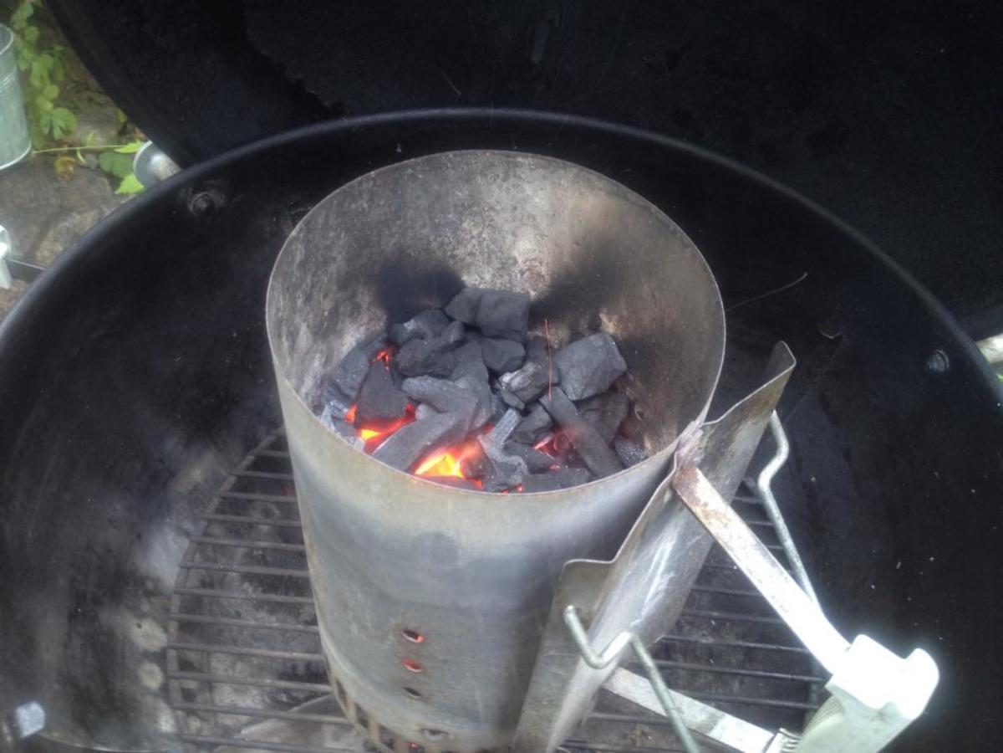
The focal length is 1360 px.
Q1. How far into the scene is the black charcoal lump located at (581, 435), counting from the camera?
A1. Looks like 23.6 in.

